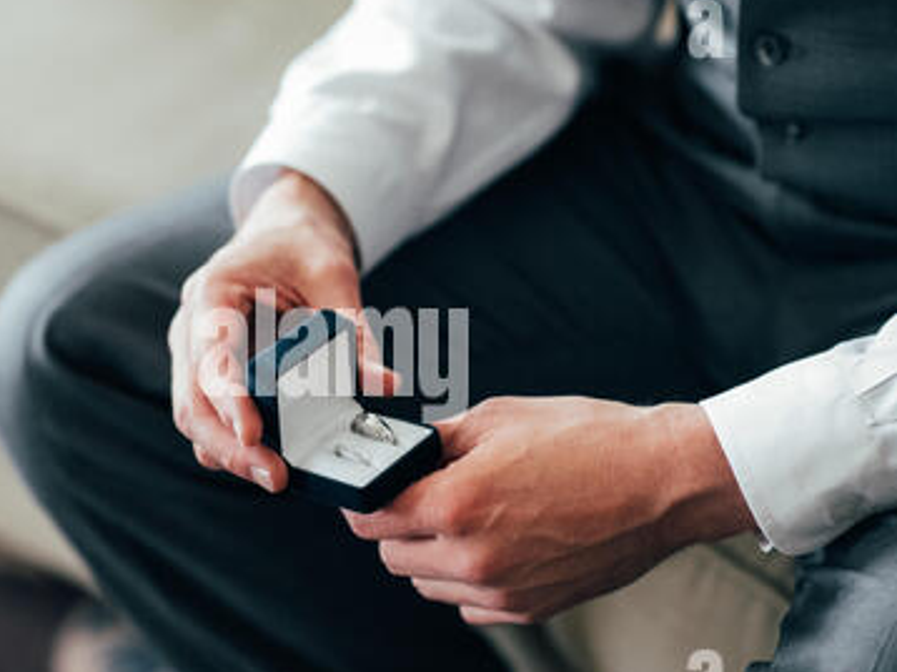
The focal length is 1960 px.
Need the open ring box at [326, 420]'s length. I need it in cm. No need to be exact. 7
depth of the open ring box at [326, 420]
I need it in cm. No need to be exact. 76
